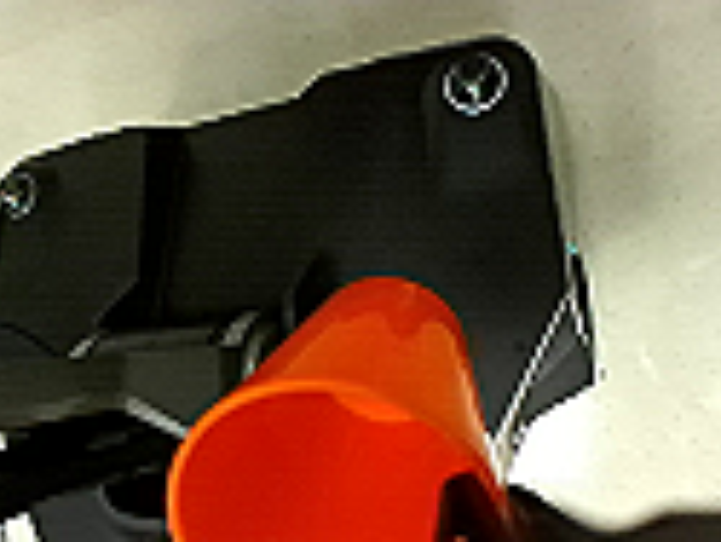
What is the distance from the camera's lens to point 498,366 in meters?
0.403

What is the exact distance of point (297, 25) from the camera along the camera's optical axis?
0.868m

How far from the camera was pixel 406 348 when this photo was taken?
0.150 m

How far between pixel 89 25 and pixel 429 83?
2.812ft

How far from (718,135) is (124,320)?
2.390 feet

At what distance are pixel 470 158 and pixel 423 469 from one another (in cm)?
32.8

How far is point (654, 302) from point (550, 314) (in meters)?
0.331

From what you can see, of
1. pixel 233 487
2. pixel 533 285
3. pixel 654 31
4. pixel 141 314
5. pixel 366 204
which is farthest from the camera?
pixel 654 31

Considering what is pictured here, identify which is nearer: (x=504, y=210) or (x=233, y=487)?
(x=233, y=487)

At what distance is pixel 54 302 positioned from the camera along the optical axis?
0.594 meters

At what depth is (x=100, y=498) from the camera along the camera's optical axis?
0.504 meters

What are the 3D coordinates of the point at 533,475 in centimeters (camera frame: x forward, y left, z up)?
(67.8, -23.1, -27.4)

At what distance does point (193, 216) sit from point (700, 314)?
24.43 inches

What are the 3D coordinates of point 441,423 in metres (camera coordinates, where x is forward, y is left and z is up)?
(0.117, -0.018, -0.035)

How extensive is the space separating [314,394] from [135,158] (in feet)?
1.660

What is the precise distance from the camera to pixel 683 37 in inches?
25.53

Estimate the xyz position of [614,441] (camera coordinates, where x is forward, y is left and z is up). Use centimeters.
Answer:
(64.5, -32.6, -21.9)

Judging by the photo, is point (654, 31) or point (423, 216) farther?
point (654, 31)

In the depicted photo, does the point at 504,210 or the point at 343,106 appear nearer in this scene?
the point at 504,210

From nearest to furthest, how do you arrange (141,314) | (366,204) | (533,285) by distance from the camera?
(533,285)
(366,204)
(141,314)

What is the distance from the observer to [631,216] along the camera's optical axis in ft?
2.141

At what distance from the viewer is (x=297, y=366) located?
0.131 m

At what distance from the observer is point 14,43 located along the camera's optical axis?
1103 millimetres
